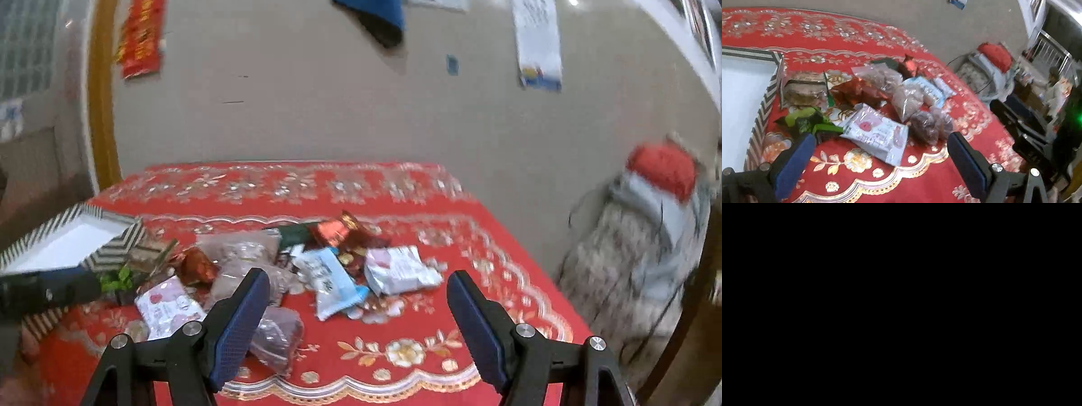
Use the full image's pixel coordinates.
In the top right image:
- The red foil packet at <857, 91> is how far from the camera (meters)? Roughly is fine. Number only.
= 0.20
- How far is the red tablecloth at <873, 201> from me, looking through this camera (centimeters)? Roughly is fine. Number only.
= 12
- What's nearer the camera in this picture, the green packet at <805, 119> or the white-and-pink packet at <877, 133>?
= green packet
